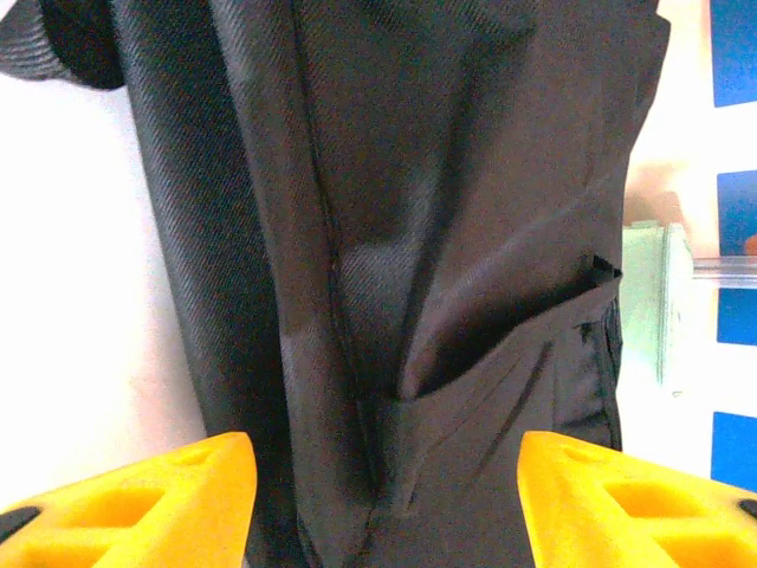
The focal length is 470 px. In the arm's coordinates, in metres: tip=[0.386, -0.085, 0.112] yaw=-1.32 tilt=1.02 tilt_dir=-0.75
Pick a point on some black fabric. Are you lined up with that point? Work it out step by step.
Black fabric: pixel (387, 178)
Going straight down, the gripper lands at: (154, 392)
Error right in the picture ~ 0.031 m
Error up in the picture ~ 0.064 m
Picture right, in the arm's axes = (cos(yaw), sin(yaw)) = (cos(-1.32), sin(-1.32)) = (0.248, -0.969)
Picture up, in the arm's axes = (-sin(yaw), cos(yaw)) = (0.969, 0.248)
Move = error right * picture right + error up * picture up = 0.031 * (0.248, -0.969) + 0.064 * (0.969, 0.248) = (0.070, -0.014) m
Target = tip + move = (0.386, -0.085) + (0.070, -0.014) = (0.456, -0.099) m
Length of the move = sqrt(0.070**2 + (-0.014)**2) = 0.071 m
Lined up (within 0.02 m)? 0.071 >= 0.02, so no
